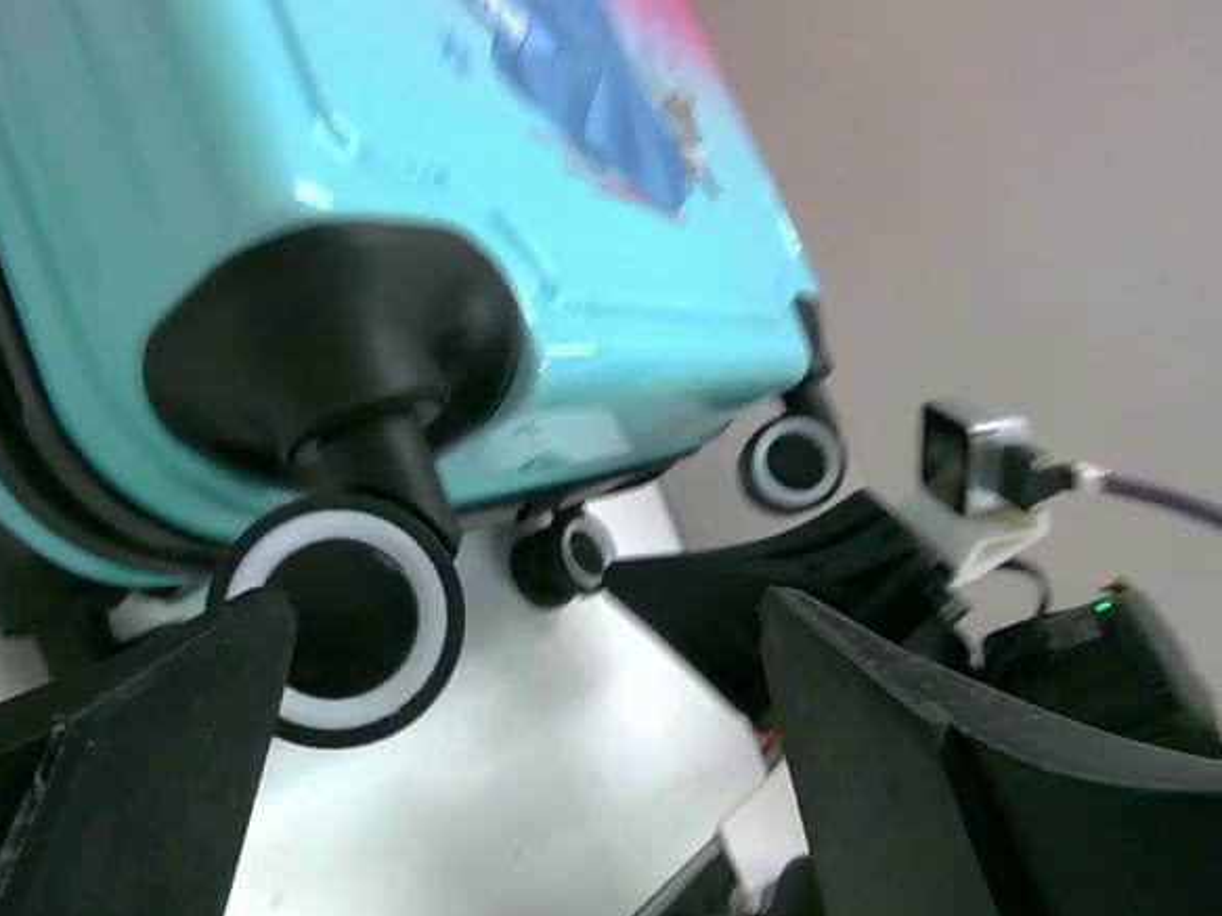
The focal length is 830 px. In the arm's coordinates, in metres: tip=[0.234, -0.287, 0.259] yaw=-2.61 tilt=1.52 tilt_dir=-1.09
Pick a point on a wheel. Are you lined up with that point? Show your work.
Wheel: pixel (346, 640)
Going straight down, the gripper lands at: (369, 659)
Offset right in the image ≈ -0.005 m
Offset up in the image ≈ 0.004 m
Image right, in the arm's axes = (cos(yaw), sin(yaw)) = (cos(-2.61), sin(-2.61)) = (-0.862, -0.507)
Image up, in the arm's axes = (-sin(yaw), cos(yaw)) = (0.507, -0.862)
Move = offset right · image right + offset up · image up = -0.005 · (-0.862, -0.507) + 0.004 · (0.507, -0.862) = (0.006, -0.001) m
Target = tip + move = (0.234, -0.287) + (0.006, -0.001) = (0.240, -0.288) m
Length of the move = √(0.006² + (-0.001)²) = 0.006 m
Lined up (within 0.02 m)? 0.006 < 0.02, so yes
